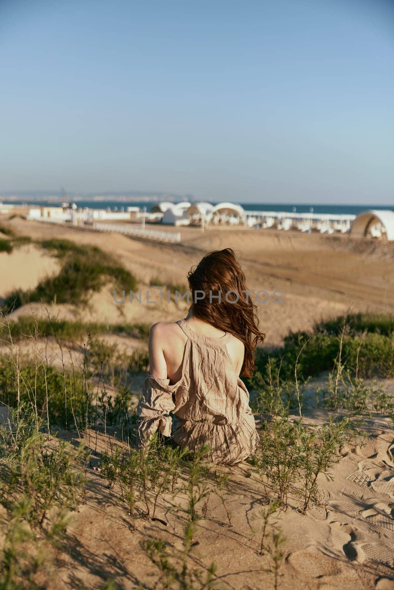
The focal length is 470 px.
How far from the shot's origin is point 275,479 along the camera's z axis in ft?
8.64

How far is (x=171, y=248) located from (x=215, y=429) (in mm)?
19278

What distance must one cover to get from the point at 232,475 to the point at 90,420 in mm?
1450

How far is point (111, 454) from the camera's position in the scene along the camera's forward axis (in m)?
2.85

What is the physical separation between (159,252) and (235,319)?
18.4 meters

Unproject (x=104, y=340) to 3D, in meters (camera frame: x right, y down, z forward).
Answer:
(-1.52, 0.74, 7.67)

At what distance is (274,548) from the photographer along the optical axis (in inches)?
83.0

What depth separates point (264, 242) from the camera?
84.5 feet

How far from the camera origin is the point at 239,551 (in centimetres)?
209

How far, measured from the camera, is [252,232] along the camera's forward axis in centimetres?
2766

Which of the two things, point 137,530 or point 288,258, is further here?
point 288,258

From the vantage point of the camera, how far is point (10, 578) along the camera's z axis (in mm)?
1553

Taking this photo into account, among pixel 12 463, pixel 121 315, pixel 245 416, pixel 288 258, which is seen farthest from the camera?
pixel 288 258

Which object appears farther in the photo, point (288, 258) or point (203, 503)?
point (288, 258)

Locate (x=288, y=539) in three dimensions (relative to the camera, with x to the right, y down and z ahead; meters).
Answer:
(0.43, 1.15, 2.20)

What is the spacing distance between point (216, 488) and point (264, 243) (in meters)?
23.7

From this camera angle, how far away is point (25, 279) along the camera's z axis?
12148 millimetres

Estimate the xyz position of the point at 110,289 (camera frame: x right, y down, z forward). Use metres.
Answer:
(-2.13, -0.13, 11.51)

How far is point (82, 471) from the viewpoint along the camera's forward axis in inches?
99.9

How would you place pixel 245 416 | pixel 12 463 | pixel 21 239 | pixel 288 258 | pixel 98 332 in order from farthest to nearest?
pixel 288 258 > pixel 21 239 > pixel 98 332 > pixel 245 416 > pixel 12 463

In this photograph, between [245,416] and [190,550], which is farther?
[245,416]

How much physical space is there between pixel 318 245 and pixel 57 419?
2200cm

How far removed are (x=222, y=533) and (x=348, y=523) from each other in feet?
2.25
